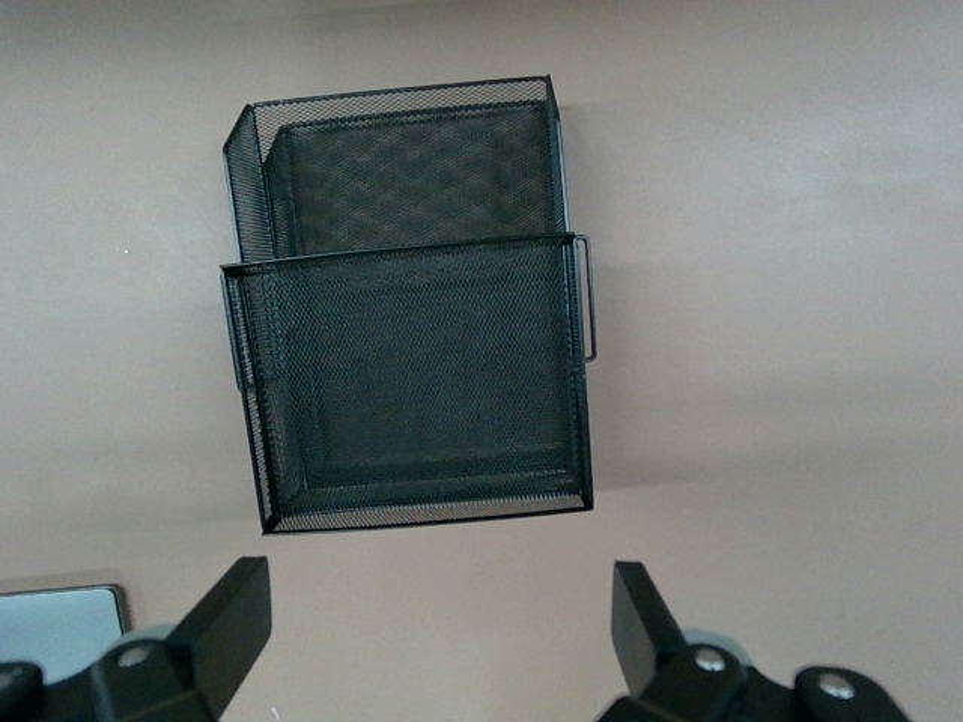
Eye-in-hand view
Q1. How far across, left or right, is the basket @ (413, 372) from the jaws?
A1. 5.4 centimetres to the left

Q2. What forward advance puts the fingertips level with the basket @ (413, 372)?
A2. 39.3 centimetres

